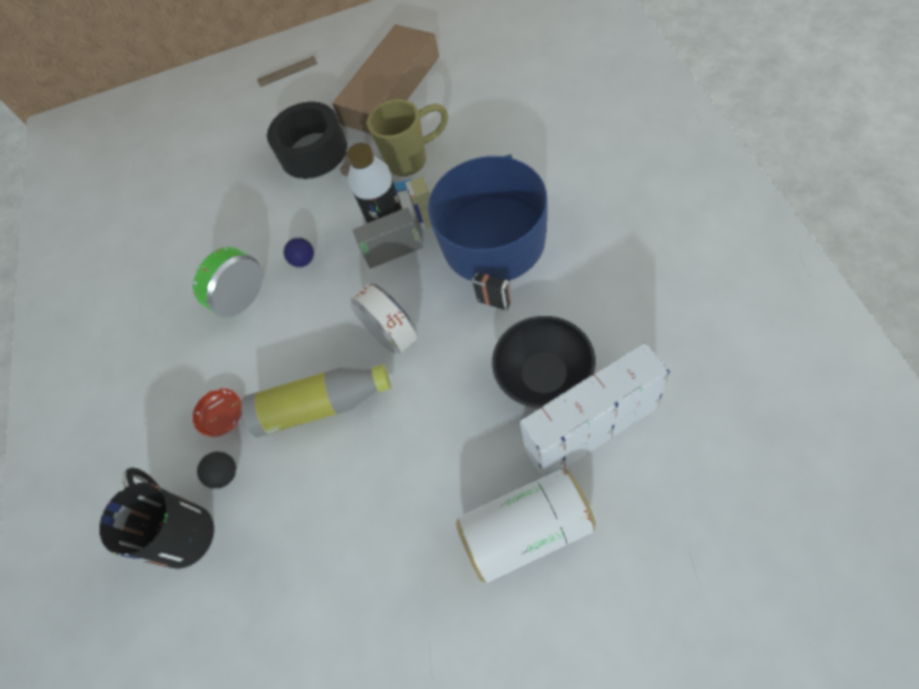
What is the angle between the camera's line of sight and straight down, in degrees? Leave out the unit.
29

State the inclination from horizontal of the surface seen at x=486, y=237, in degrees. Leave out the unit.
0

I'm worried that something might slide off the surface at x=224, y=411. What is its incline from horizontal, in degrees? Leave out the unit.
0

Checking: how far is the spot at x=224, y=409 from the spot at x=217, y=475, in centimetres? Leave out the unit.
9.9

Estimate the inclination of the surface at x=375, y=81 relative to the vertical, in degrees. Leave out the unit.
90

